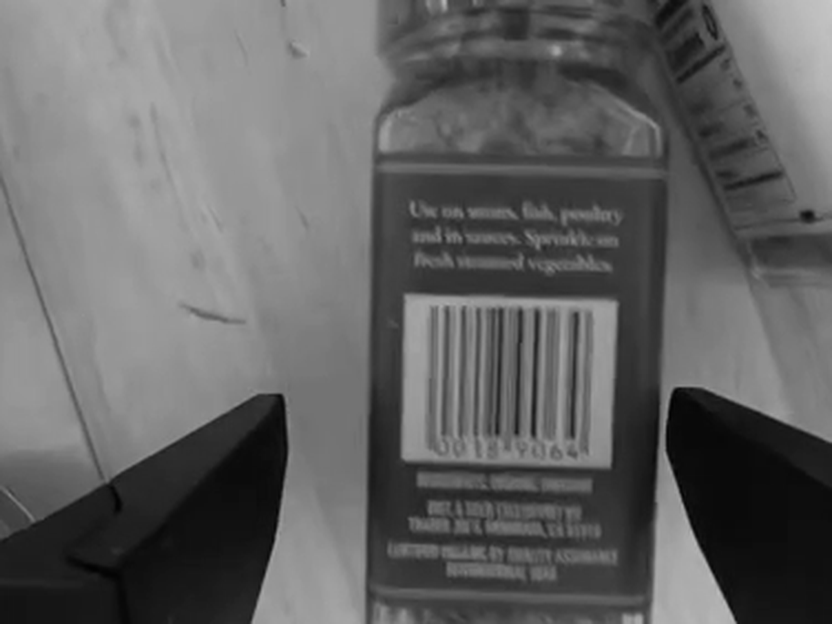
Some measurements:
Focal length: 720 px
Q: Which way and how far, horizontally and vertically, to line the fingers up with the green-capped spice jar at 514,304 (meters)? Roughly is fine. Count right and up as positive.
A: 0.00, 0.02
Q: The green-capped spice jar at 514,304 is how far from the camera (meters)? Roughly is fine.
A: 0.10
